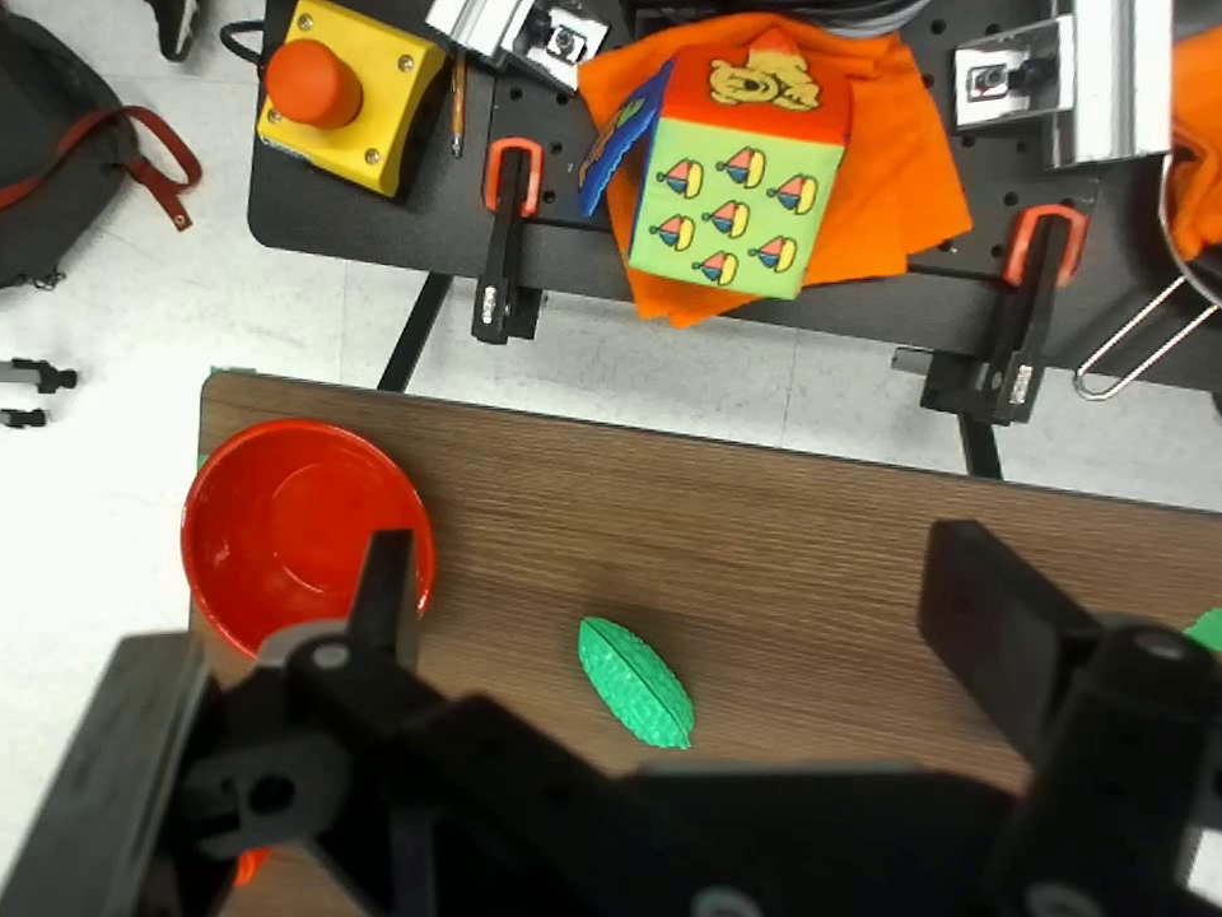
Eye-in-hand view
the green bumpy toy range from camera	54.7 cm
the green bumpy toy breadth	4.4 cm
